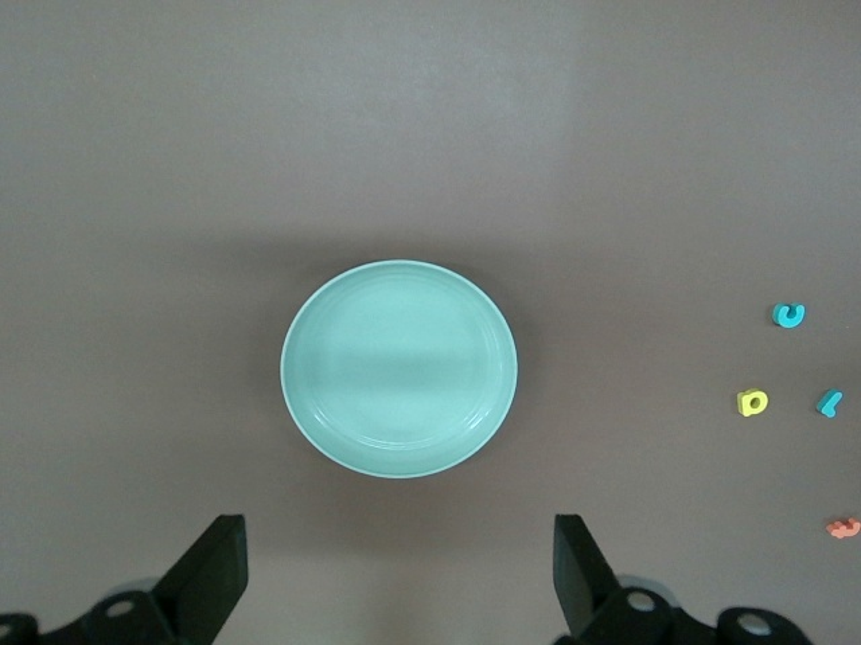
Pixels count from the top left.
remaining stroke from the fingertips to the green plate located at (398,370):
0.30 m.
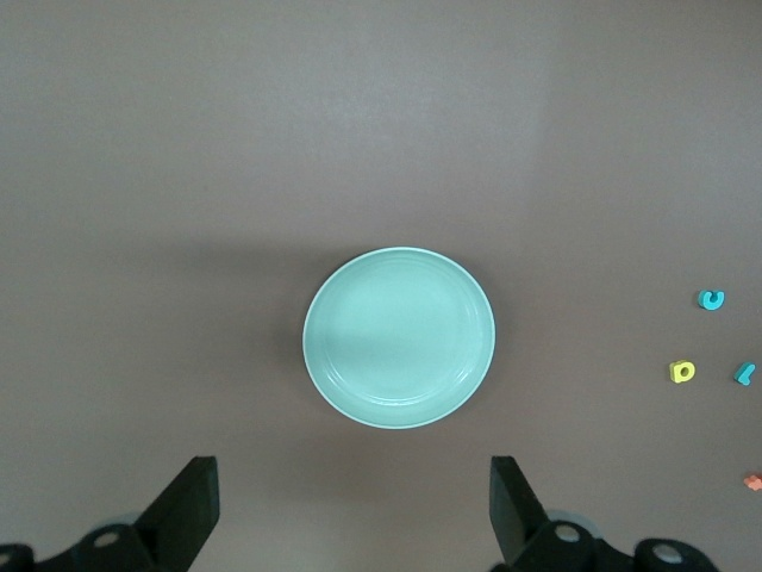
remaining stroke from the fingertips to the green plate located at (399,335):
0.33 m.
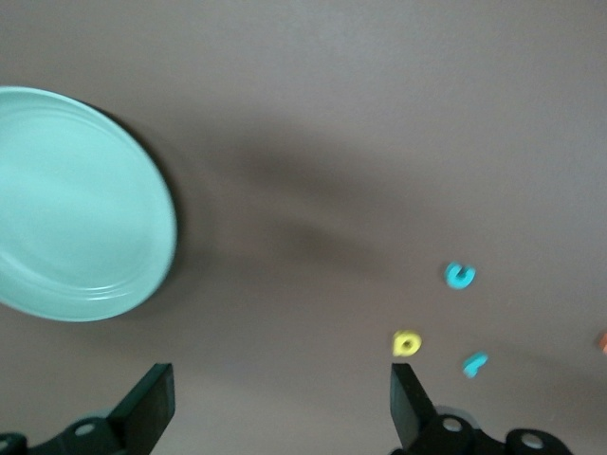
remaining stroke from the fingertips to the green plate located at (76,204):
0.16 m.
